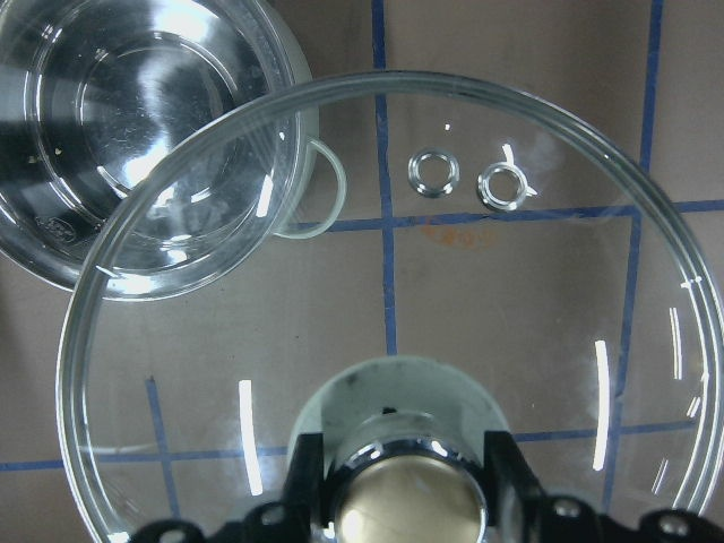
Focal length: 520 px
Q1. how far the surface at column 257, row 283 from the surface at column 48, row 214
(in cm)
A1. ~18.3 cm

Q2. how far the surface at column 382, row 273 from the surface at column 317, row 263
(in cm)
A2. ~6.4 cm

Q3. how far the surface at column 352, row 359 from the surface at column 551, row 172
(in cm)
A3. ~26.0 cm

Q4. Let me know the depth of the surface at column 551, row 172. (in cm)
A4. ~47.5 cm

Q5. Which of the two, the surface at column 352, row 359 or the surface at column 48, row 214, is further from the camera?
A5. the surface at column 352, row 359

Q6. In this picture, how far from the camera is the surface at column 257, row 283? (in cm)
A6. ~50.4 cm

